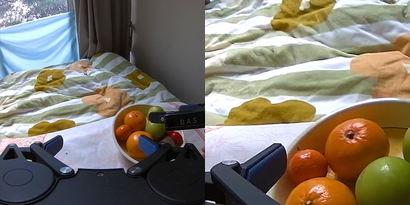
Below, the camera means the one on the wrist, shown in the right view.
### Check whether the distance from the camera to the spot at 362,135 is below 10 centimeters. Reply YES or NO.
NO.

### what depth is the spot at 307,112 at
59.8 centimeters.

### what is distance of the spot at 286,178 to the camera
25.0 centimeters.

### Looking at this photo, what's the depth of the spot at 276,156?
12.6 centimeters.

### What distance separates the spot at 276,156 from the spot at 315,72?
54.7 centimeters.

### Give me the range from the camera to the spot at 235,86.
78.7 centimeters.

